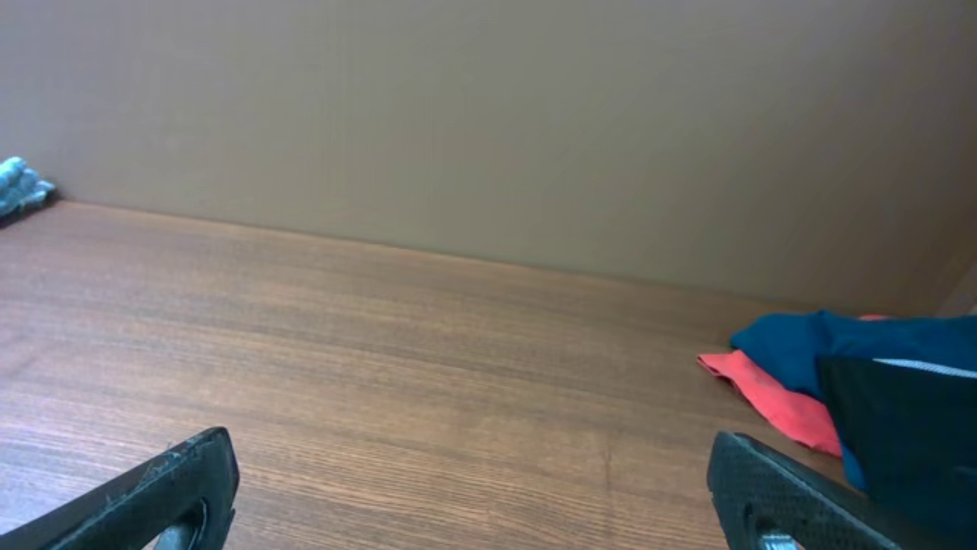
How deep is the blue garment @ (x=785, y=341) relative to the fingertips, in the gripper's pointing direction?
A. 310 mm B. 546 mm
A.
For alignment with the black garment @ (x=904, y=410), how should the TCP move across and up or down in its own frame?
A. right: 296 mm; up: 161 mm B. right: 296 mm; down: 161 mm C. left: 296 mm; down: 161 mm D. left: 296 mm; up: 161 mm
B.
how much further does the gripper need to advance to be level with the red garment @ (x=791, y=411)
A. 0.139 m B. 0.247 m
B.
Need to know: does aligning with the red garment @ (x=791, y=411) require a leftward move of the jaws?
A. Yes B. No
B.
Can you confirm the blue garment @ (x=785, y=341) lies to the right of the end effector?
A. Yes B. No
A.
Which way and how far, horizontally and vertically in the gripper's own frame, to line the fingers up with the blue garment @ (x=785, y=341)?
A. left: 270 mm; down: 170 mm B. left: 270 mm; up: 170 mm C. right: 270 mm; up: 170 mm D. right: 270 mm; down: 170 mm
D.
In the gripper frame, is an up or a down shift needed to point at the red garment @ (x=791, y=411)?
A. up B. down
B.
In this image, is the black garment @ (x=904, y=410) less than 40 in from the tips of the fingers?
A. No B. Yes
B.
